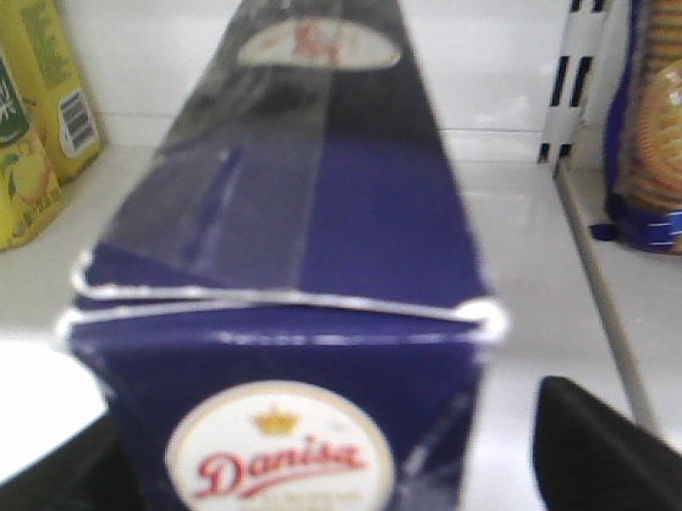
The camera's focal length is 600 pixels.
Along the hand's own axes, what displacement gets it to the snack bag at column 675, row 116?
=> 13.1 centimeters right, 4.2 centimeters up, 14.8 centimeters forward.
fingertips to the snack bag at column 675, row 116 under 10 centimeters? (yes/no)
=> No.
